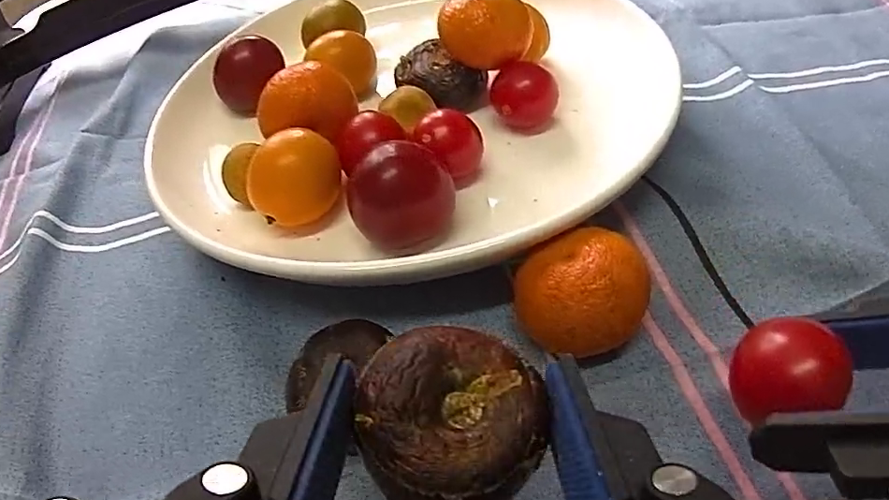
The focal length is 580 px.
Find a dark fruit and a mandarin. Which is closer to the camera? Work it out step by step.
Dark fruit: at (452, 419), depth ~ 10.6 cm
Mandarin: at (583, 290), depth ~ 16.5 cm
Depths: 10.6 < 16.5
Closer to the camera: dark fruit
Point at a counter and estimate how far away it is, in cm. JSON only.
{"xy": [82, 363], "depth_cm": 19.7}
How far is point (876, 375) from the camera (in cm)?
15.8
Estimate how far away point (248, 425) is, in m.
0.175
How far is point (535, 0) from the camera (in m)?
0.321
